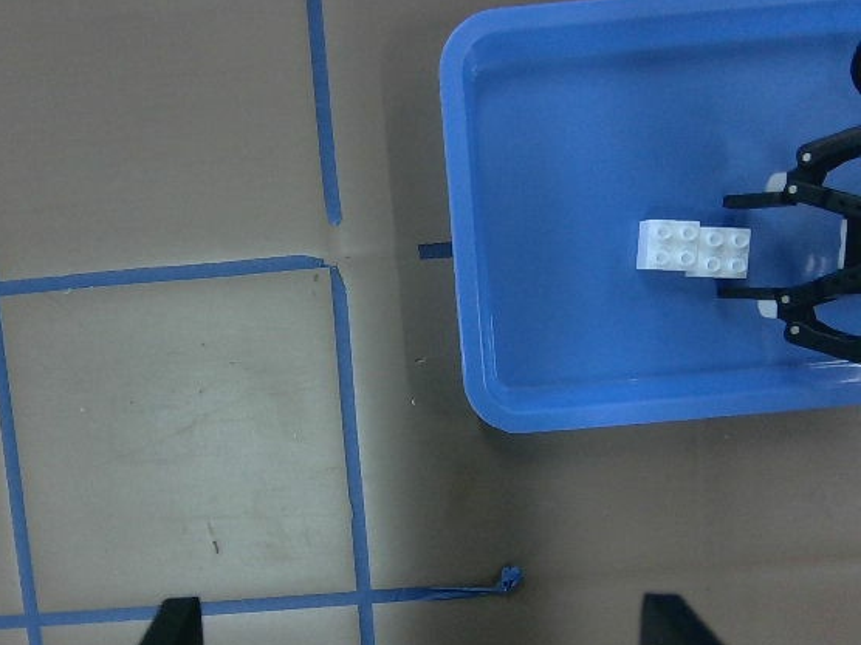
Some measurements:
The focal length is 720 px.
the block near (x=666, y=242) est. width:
1.4 in.
